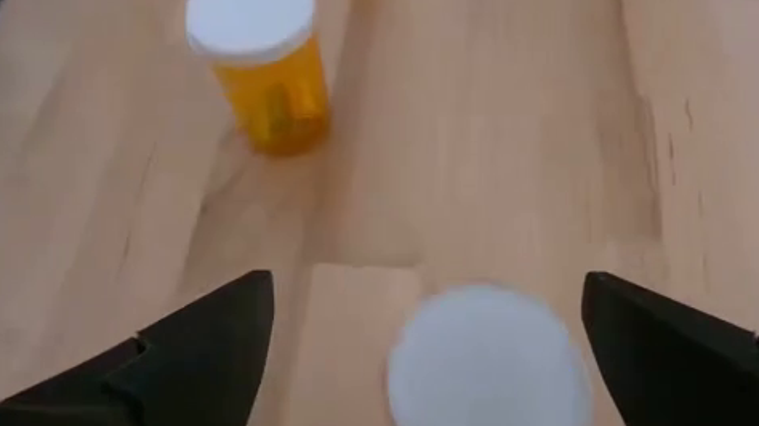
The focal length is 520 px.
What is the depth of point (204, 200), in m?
0.213
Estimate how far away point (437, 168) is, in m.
0.216
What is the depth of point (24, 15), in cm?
27.2
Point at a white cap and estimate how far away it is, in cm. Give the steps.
Location: (252, 4)
Edges: (186, 14), (313, 14)
Apparent span = 313 − 186 = 127 px
Real span ≈ 4.1 cm
Distance from the camera = focal length × real span / apparent span = 520 × 4.1 / 127 = 16.8 cm
